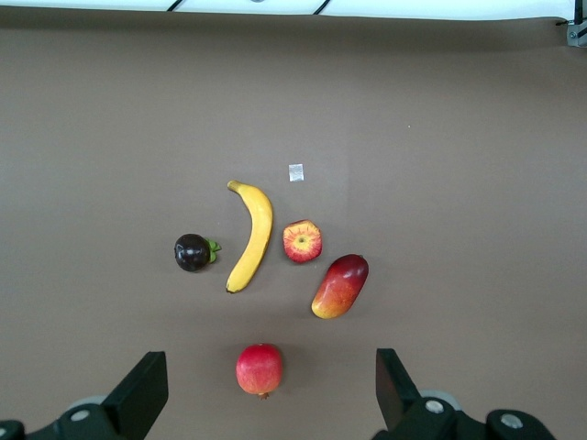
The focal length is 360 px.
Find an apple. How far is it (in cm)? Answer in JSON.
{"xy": [303, 236], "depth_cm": 56.4}
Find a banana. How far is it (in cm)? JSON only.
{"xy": [258, 203], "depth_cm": 59.4}
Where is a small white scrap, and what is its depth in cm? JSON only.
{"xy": [296, 170], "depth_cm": 62.3}
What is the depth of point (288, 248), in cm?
56.7
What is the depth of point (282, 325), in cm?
62.1
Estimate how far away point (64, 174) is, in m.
0.618
